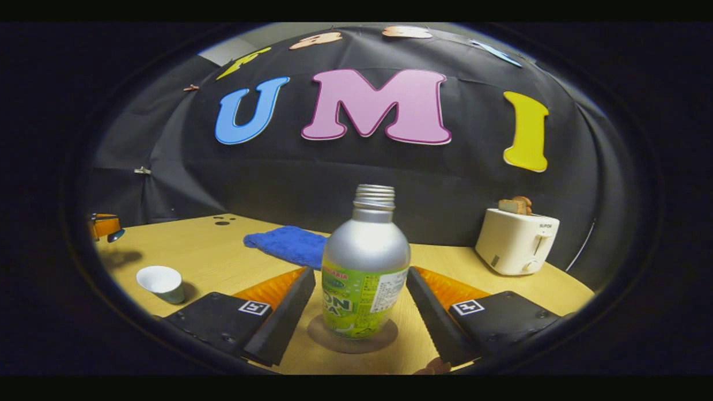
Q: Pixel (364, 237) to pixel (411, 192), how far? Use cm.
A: Around 37.3 cm.
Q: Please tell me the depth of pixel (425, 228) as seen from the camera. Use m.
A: It's about 0.487 m away.
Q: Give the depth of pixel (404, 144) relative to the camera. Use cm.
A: 42.8 cm from the camera.
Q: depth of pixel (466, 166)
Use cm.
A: It's 40.6 cm away.
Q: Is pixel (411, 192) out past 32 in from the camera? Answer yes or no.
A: no
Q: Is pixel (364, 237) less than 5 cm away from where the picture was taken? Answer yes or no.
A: no
